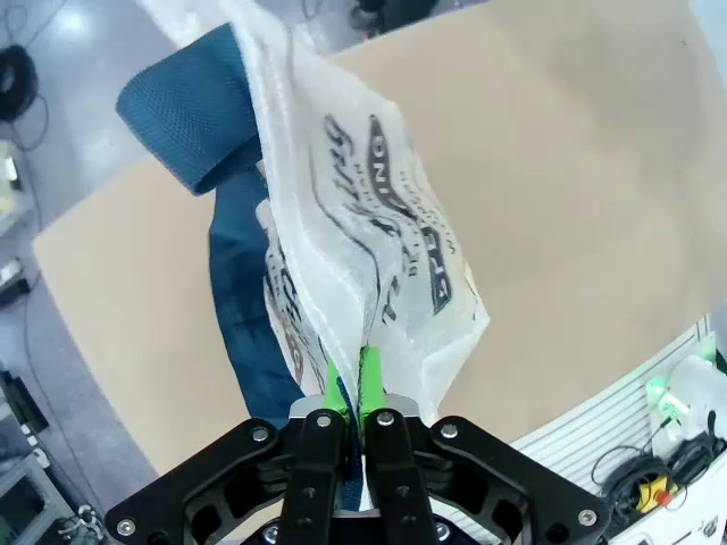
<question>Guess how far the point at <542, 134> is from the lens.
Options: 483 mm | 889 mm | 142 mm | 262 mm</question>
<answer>483 mm</answer>
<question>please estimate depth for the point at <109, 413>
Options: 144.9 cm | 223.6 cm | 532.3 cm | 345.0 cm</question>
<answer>144.9 cm</answer>
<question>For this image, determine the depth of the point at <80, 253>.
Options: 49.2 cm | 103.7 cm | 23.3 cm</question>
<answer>49.2 cm</answer>
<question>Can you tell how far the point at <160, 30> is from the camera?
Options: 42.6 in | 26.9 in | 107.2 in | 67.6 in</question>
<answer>42.6 in</answer>
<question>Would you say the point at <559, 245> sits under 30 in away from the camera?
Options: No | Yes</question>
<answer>Yes</answer>
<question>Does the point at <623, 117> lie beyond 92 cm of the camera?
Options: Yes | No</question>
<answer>No</answer>
